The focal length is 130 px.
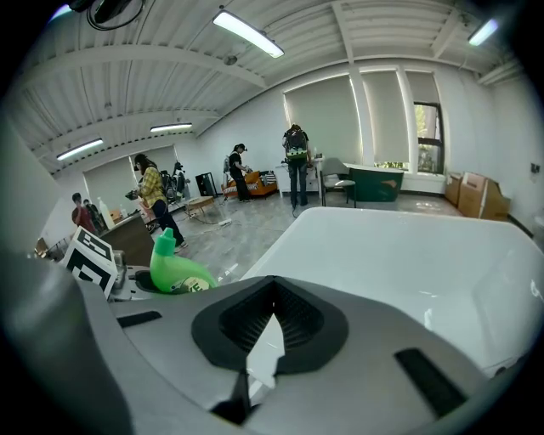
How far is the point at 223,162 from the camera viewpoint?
13.648ft

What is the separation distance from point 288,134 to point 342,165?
940mm

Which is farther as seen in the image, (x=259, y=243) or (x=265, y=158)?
(x=265, y=158)

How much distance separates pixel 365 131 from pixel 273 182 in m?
2.316

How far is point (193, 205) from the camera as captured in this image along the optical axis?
7.764 ft

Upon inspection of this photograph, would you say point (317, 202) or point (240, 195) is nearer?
point (317, 202)

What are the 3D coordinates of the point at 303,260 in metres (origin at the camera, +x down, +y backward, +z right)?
(0.164, -0.448, 0.112)

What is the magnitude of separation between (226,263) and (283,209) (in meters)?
1.365

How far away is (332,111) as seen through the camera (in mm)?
2065

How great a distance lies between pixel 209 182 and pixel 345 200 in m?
4.635

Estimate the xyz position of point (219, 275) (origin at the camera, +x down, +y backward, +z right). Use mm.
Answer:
(571, -1099, -505)

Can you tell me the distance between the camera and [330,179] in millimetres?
2247

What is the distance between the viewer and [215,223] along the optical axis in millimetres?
2324

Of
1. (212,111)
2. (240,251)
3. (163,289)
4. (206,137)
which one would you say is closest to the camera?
(163,289)

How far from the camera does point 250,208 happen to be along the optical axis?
2.671 metres

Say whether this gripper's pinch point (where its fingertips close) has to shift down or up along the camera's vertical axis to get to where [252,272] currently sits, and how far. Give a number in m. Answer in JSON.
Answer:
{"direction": "down", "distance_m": 0.119}

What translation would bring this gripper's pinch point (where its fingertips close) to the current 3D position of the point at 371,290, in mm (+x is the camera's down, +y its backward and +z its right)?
(201, -226, 335)

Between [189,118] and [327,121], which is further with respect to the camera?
[189,118]

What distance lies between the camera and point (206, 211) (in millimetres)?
3222

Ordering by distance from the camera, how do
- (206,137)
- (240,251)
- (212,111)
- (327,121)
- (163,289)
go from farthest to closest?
(206,137)
(212,111)
(327,121)
(240,251)
(163,289)

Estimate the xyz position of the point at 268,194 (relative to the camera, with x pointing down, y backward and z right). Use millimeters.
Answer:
(-540, -3376, -134)

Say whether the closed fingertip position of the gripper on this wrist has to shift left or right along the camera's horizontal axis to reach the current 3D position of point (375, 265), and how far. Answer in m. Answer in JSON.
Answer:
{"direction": "right", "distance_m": 0.358}

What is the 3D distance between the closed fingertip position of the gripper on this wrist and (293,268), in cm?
34.5

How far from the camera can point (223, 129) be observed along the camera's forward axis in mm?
3517

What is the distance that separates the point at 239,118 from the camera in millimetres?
3103

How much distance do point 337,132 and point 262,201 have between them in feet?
7.330

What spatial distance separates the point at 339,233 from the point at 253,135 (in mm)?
3562
